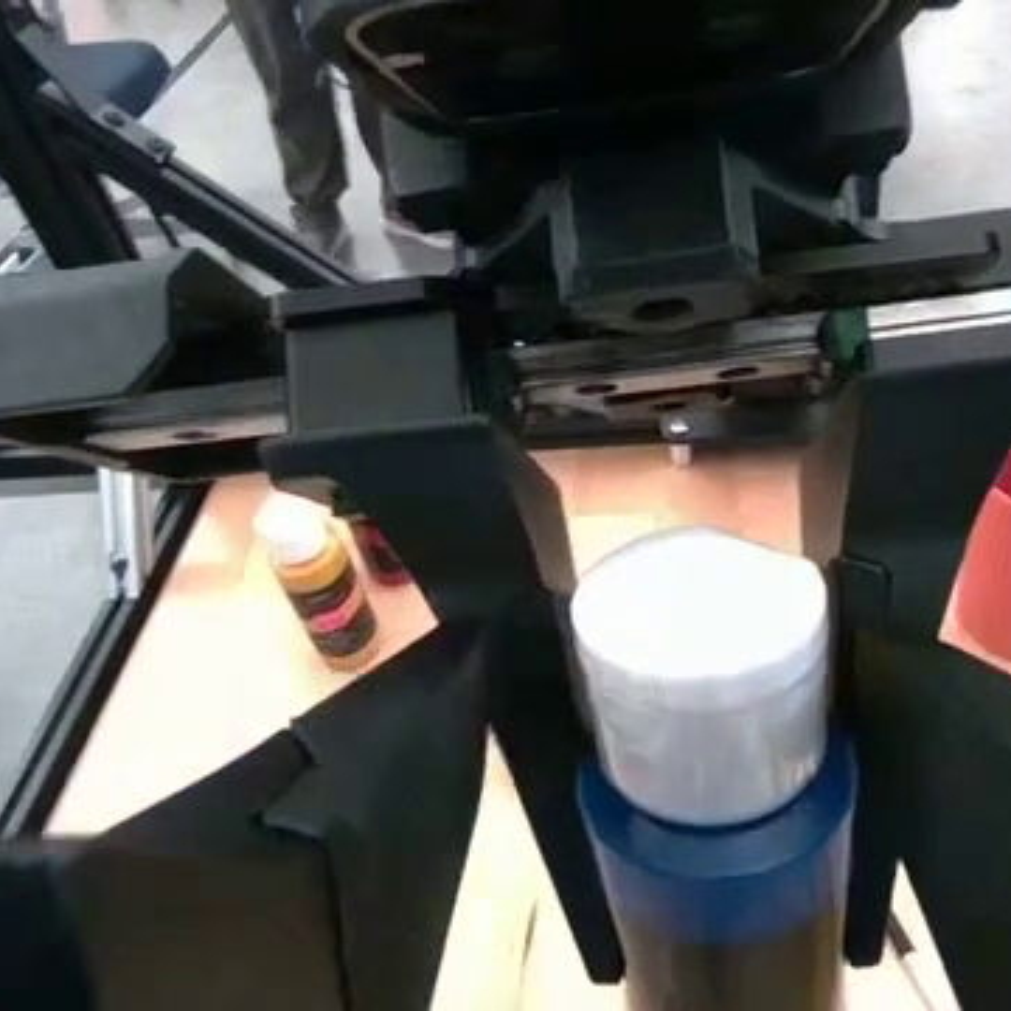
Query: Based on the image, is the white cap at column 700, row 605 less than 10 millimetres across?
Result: no
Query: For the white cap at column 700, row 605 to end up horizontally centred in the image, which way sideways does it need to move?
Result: left
